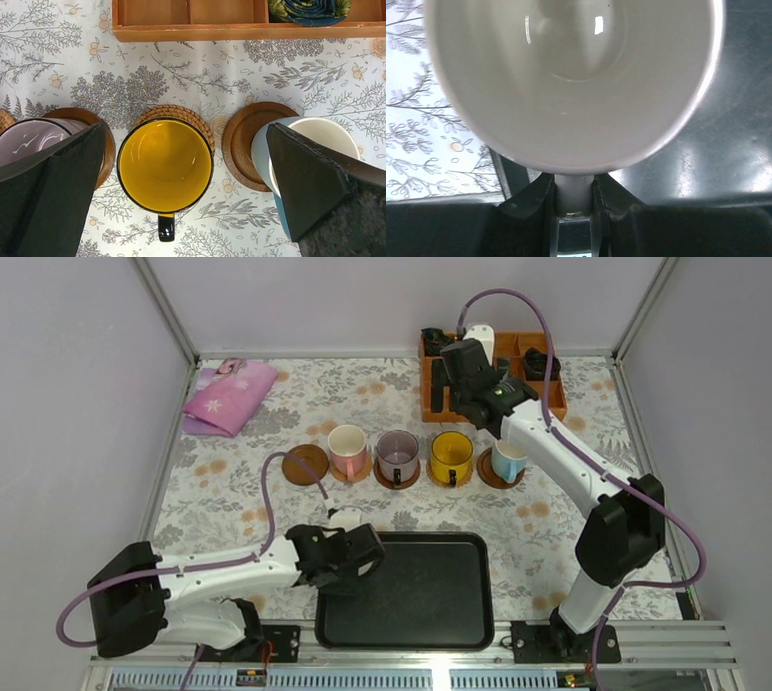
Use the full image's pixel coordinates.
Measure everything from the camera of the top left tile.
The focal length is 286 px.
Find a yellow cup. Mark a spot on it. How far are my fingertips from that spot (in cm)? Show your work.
Where the fingertips would meet: at (186, 130), depth ~ 14.9 cm
Yellow cup: at (164, 164), depth ~ 34.1 cm
Forward = object depth - fingertip depth = 34.1 - 14.9 = 19.2 cm
Right of the fingertips ~ -2.6 cm
Down from the fingertips ~ 6.5 cm
Total distance = sqrt(forward**2 + right**2 + down**2) = sqrt(19.2**2 + (-2.6)**2 + 6.5**2) = 20.4 cm
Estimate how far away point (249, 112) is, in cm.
34.6
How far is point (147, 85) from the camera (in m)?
0.356
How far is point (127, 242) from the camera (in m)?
0.343
